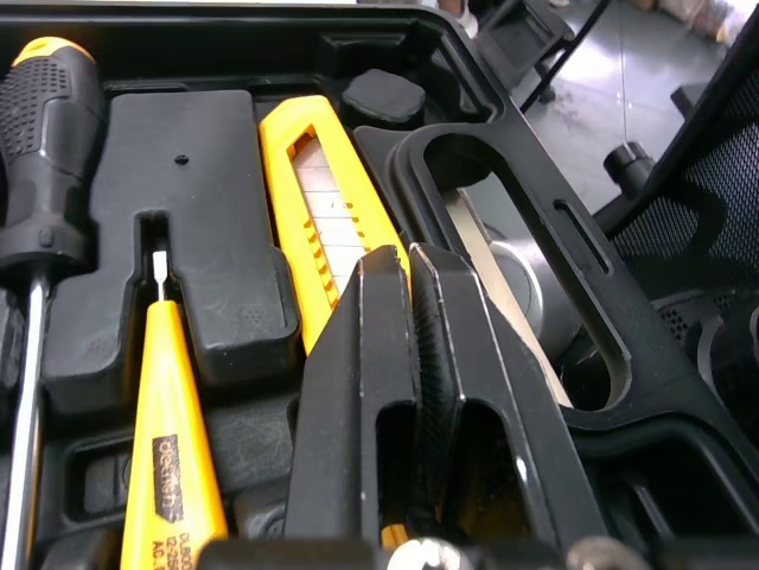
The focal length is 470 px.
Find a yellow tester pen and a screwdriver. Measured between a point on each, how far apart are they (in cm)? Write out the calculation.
Yellow tester pen: at (330, 214), depth ≈ 12.9 cm
Screwdriver: at (51, 94), depth ≈ 12.9 cm
Difference across the image ≈ 8.4 cm
Depth difference = 12.9 - 12.9 = 0.0 cm
Total distance = √(difference across the image² + depth difference²) = √(8.4² + 0.0²) = 8.4 cm
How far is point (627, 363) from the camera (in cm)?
11.0
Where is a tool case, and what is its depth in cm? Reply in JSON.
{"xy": [420, 420], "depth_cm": 5.9}
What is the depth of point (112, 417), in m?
0.10
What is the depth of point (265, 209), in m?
0.13
